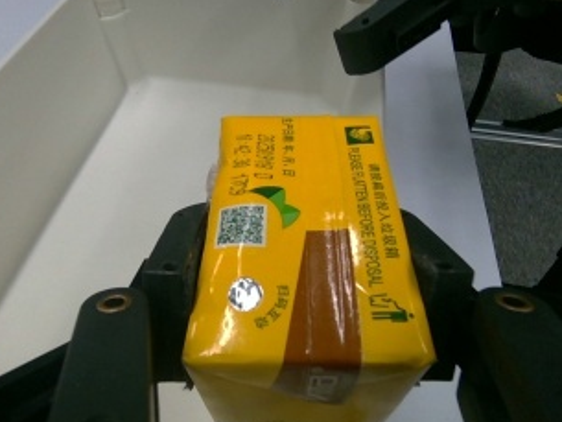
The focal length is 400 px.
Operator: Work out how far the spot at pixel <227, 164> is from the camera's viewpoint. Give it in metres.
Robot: 0.096
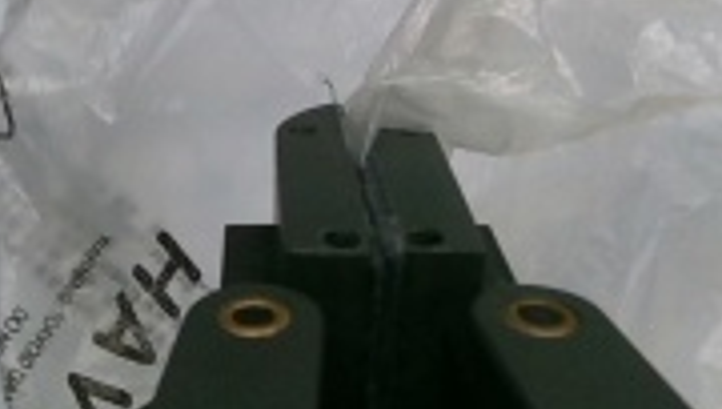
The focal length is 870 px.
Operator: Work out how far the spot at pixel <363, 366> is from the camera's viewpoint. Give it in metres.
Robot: 0.083
